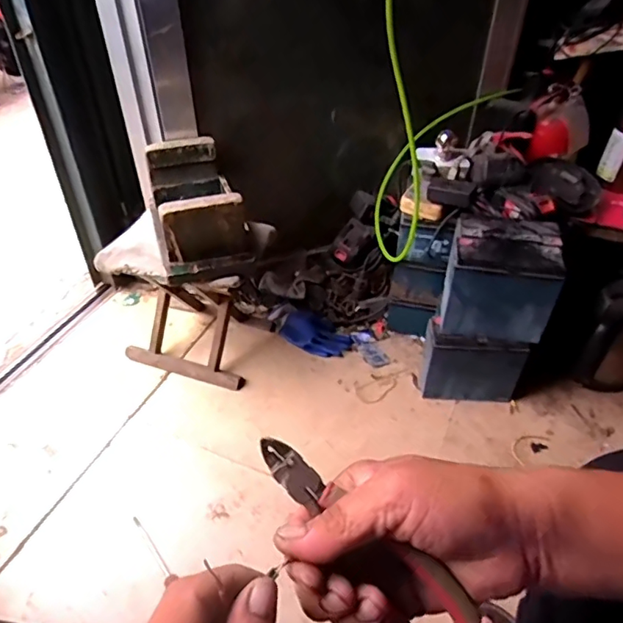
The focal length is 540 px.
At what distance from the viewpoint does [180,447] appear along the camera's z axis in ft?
3.40

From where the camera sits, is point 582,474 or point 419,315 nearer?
point 582,474

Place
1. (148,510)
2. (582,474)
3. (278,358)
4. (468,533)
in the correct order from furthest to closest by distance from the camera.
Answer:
1. (278,358)
2. (148,510)
3. (582,474)
4. (468,533)

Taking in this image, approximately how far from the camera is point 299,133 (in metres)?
1.28

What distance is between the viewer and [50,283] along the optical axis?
1.50 m

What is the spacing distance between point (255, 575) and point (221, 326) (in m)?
0.94

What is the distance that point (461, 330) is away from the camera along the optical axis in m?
1.01

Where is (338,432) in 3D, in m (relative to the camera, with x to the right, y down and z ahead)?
(0.053, 0.239, 1.060)

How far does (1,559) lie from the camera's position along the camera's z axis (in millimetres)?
895

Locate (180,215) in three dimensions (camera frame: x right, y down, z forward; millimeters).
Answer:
(-211, -154, 862)

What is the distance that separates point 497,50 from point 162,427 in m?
1.07

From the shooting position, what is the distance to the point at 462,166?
1.15 m

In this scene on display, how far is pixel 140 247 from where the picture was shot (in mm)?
1037

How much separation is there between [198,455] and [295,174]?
0.73m

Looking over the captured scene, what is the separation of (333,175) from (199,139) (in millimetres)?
406

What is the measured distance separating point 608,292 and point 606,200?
0.23 metres

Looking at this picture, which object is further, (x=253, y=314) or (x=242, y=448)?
(x=253, y=314)

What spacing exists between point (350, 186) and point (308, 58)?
1.165 feet

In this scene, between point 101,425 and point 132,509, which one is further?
point 101,425

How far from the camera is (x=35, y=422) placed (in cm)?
110.0

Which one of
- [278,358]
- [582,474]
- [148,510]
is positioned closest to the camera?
[582,474]

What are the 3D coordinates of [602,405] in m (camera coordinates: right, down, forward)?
(0.615, 0.200, 1.133)

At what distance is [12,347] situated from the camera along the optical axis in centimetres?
127.5
